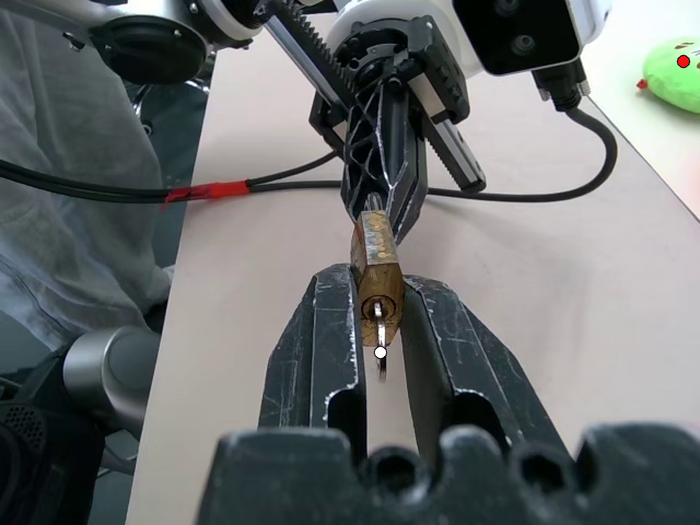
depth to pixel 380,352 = 0.090m
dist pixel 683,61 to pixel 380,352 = 0.464m
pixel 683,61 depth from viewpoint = 0.388m
